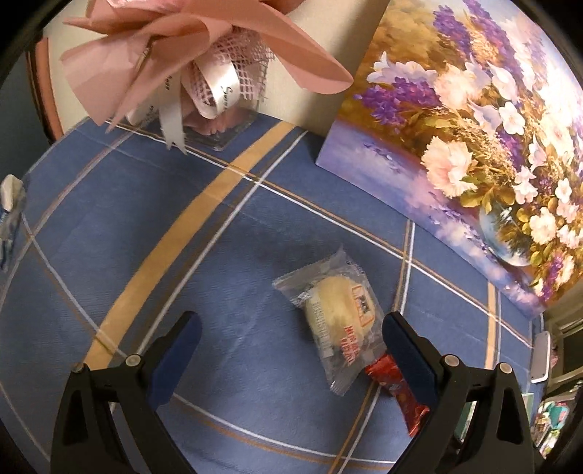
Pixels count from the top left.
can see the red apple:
no
packet (x, y):
(395, 383)
